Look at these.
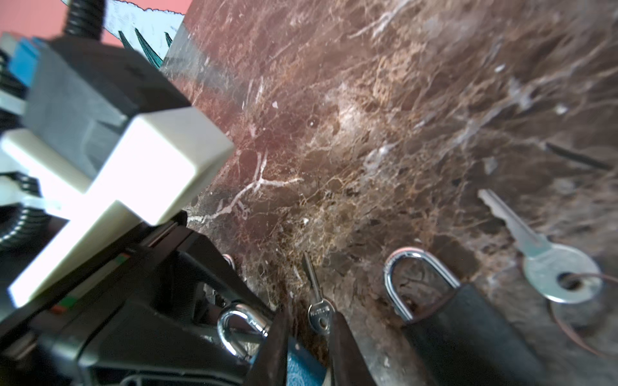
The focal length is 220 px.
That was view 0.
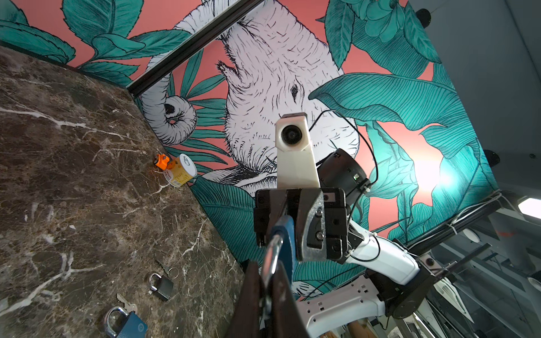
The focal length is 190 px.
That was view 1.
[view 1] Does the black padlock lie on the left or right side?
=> Left
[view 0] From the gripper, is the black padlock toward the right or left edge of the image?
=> Right
